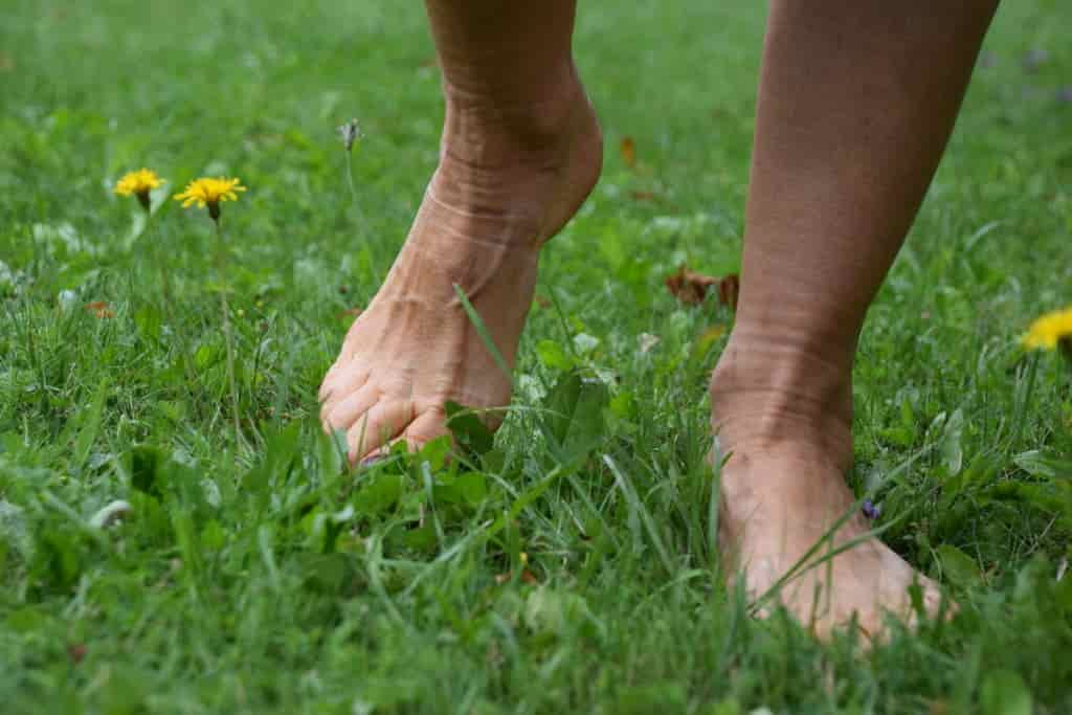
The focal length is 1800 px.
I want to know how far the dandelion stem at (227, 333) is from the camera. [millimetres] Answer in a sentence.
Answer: The z-distance from the camera to the dandelion stem at (227, 333) is 797 millimetres.
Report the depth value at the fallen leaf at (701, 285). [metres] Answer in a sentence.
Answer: The z-distance from the camera to the fallen leaf at (701, 285) is 1.114 metres.
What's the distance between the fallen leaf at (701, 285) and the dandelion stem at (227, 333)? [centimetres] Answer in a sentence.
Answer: Measured in 3D, the distance from the fallen leaf at (701, 285) to the dandelion stem at (227, 333) is 39.8 centimetres.
